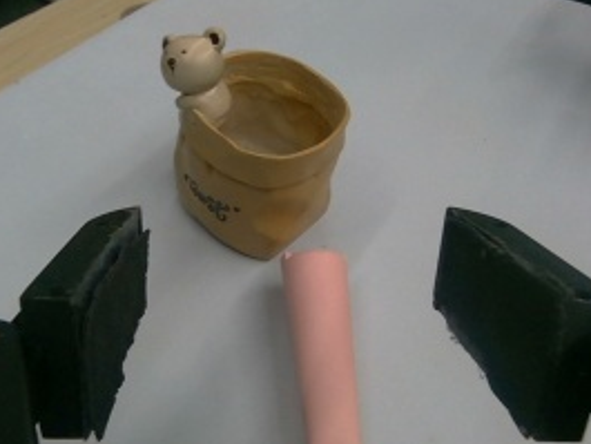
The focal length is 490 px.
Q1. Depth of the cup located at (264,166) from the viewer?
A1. Approximately 20.0 cm

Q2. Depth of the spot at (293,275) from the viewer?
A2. Approximately 21.7 cm

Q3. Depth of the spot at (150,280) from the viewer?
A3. Approximately 24.1 cm

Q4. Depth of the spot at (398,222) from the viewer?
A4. Approximately 28.6 cm

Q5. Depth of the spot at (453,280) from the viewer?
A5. Approximately 9.9 cm

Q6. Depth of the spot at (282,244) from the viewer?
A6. Approximately 25.0 cm

